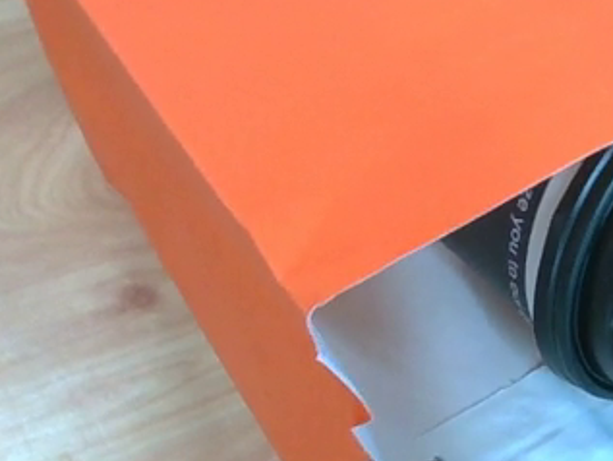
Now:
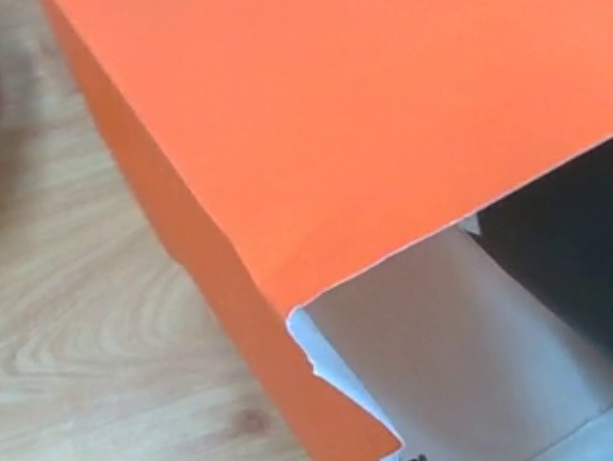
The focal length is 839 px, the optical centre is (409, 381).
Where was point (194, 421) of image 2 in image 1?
[81, 296]
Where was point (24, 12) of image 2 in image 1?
out of view
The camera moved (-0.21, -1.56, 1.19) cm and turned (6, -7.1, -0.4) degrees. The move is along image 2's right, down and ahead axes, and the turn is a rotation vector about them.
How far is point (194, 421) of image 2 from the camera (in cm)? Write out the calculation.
Match in image 1: (81, 296)
Lens distortion: small
With the camera's turn undone = (81, 296) rotated by (-6, 7.1, 0.4) degrees = (198, 384)
Parallax in y = 384 - 421 = -37 px
Pixels from centre = 384 - 381 = 3 px
Depth = (focal length × move down - pixels from centre × move ahead) / parallax = (839 × (-1.56) - 3 × 1.19) / (-37) = (-1308.84 - 3.57) / (-37) = -1312.41 / (-37) = 35.5 cm
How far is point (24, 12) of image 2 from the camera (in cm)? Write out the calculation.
Match in image 1: out of view, so can't triangulate
Estimated depth ≈ 34.3 cm
